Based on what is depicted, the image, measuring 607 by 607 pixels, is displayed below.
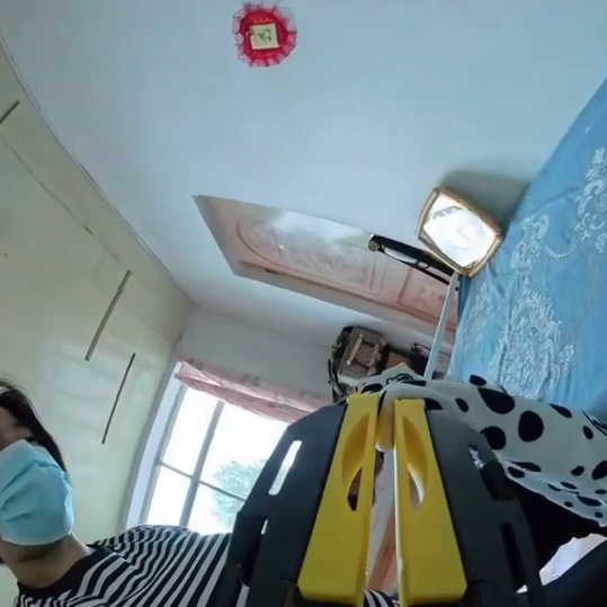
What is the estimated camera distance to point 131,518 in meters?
3.703

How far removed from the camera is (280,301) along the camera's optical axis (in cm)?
366.3

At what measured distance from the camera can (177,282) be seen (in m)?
4.305

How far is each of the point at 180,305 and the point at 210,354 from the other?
0.815m

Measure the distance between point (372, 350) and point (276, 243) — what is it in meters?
1.410

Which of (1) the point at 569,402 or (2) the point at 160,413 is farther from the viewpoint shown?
(2) the point at 160,413

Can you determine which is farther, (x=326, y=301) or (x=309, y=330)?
(x=309, y=330)

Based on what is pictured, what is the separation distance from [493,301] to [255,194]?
1.657 metres

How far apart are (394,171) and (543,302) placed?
105.8cm

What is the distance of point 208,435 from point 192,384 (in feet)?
2.538

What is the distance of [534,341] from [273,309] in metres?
3.385

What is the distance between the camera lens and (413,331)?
9.692 ft

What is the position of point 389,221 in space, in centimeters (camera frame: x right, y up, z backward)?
(48.6, 51.0, -187.1)

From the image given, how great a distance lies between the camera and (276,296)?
3604 mm

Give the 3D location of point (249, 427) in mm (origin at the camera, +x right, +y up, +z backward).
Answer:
(-809, -1660, -4187)

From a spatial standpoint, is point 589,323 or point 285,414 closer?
point 589,323

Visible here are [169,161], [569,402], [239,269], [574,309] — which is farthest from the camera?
[239,269]

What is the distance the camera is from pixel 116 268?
327.4cm

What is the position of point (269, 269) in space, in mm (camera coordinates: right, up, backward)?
(-350, 352, -3348)

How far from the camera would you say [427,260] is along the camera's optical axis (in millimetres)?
1966

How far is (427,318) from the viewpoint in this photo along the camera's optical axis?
2858 mm

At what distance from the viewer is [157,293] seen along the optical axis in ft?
13.166

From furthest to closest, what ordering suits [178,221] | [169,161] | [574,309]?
[178,221]
[169,161]
[574,309]
